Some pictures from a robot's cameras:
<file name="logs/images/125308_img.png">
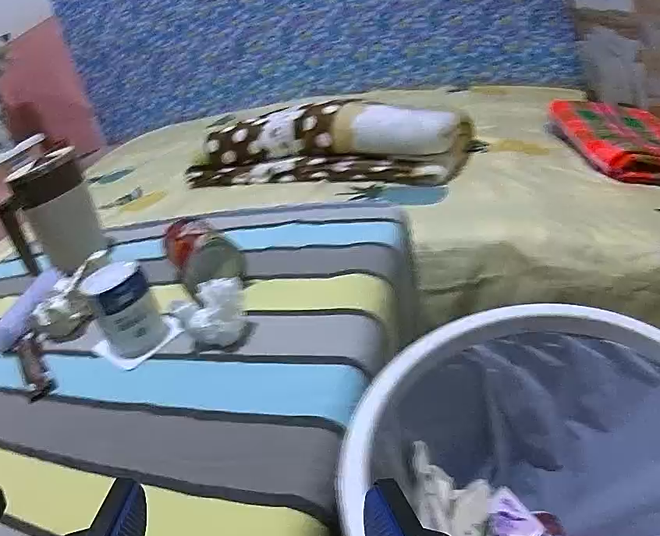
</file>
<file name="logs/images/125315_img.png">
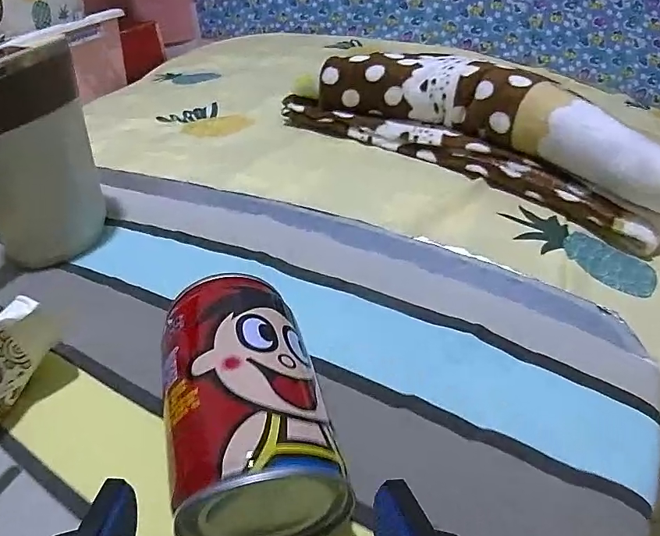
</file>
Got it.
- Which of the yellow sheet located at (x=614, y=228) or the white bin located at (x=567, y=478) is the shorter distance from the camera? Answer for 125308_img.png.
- Closer: the white bin
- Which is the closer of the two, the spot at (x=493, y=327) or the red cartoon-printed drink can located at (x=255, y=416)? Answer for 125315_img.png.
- I'd say the red cartoon-printed drink can located at (x=255, y=416).
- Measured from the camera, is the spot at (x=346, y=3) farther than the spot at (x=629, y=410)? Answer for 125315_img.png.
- Yep
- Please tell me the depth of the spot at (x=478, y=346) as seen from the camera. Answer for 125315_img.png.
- I'd say 20.8 centimetres.
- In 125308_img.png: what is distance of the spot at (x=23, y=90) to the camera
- Roughly 151.0 centimetres.
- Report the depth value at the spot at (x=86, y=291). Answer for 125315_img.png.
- It's 24.2 centimetres away.
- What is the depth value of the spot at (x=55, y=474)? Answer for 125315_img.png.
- The spot at (x=55, y=474) sits about 14.8 centimetres away.
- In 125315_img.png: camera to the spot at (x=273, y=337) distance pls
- The depth is 14.5 centimetres.
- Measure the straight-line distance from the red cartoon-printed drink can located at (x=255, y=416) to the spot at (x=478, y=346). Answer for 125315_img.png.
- Around 12.5 centimetres.
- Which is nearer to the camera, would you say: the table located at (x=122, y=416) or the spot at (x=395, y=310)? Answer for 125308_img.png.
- That's the table located at (x=122, y=416).
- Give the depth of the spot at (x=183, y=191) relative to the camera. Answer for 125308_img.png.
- 90.5 centimetres or so.
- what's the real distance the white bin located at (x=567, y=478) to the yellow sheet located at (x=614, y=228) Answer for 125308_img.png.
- Estimated: 37.4 centimetres.
